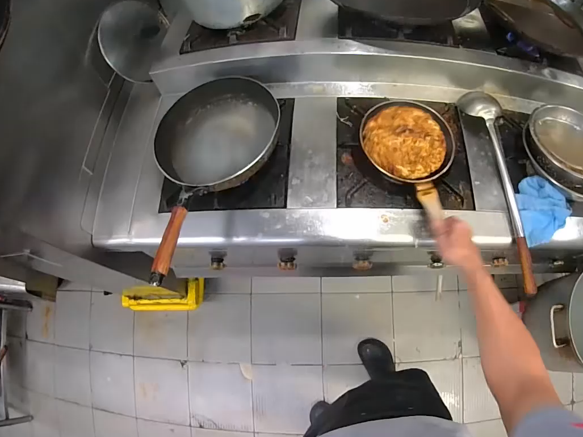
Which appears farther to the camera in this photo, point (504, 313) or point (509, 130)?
point (509, 130)

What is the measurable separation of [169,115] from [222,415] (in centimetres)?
114.0

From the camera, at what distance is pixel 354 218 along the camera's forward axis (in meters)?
1.544

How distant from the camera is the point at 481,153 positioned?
28.41 inches

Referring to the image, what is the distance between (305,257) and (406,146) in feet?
1.172

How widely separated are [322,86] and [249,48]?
8.25 inches

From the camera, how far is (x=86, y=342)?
4.595 feet

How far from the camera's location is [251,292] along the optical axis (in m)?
1.439

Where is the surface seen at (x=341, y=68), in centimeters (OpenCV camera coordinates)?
(11.3, -38.7, 83.1)

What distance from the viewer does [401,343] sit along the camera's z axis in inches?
51.27

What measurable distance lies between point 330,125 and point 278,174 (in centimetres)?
17.2

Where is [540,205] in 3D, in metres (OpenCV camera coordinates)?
(0.531, -0.044, 0.614)

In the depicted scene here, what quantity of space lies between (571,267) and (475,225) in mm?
510

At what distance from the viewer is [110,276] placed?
4.363 feet

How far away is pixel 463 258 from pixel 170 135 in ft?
2.109

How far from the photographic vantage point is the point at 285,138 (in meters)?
0.784

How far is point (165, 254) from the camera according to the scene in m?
0.548

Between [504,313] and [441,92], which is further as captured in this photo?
[441,92]

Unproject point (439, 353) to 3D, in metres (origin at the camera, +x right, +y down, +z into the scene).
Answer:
(0.592, 0.544, 1.242)

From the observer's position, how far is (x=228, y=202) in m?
0.748
